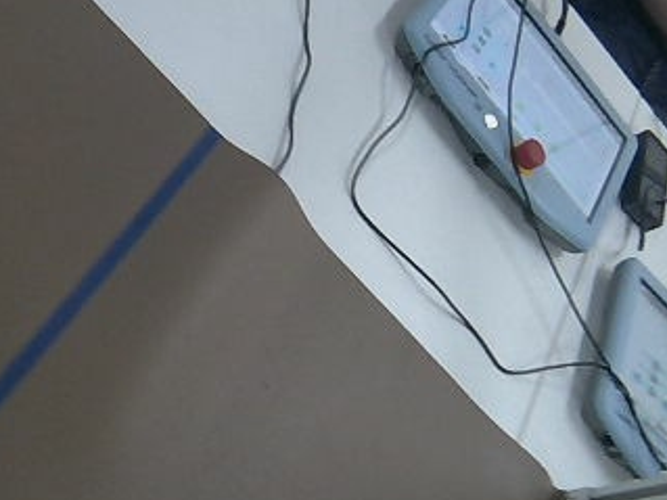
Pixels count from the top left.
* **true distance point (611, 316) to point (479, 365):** 7.8 inches
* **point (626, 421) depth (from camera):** 36.7 inches
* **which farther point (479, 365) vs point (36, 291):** Point (479, 365)
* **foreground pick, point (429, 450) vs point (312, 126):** Point (429, 450)
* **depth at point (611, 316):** 39.2 inches
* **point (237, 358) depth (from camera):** 21.7 inches
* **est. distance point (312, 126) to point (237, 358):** 12.9 inches
